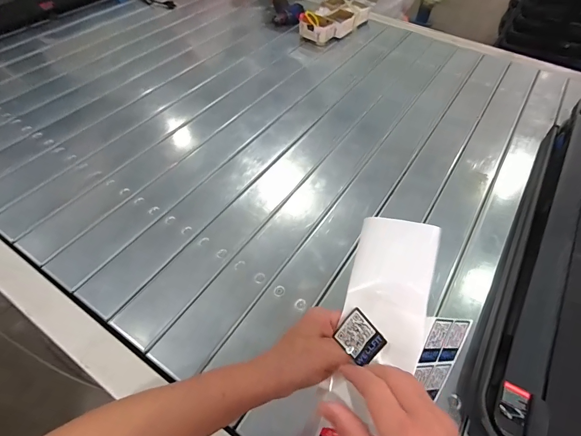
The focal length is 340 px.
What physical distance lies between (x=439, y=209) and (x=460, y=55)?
2.906ft

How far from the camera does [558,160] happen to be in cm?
85.2

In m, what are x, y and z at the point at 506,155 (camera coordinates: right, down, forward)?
(0.617, -0.179, 0.951)

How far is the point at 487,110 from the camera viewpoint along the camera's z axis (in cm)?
110.7

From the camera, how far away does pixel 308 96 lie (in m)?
1.134

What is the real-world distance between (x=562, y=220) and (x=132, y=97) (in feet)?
4.175

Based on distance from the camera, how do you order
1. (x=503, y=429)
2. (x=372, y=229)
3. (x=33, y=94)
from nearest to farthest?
(x=372, y=229) < (x=503, y=429) < (x=33, y=94)

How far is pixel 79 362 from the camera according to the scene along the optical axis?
592 mm

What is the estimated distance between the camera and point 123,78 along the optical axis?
3.930ft

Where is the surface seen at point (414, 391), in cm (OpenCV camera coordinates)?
(8.9, 12.4, 24.0)

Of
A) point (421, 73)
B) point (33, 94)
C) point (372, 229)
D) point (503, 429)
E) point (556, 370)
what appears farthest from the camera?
point (421, 73)

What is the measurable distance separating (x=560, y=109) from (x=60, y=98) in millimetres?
1602

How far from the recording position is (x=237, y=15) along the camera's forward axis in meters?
1.615

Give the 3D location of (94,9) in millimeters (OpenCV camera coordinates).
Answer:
(-920, -979, 1623)

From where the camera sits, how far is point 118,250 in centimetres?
72.4

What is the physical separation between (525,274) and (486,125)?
601mm

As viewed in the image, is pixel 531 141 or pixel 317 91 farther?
pixel 317 91

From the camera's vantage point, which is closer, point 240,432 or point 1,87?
point 240,432

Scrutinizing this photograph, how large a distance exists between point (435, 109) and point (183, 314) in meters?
0.979

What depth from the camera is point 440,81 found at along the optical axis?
1.219m

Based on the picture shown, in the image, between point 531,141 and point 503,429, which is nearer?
point 503,429

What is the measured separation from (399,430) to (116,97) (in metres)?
1.217

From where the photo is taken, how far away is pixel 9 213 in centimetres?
80.8
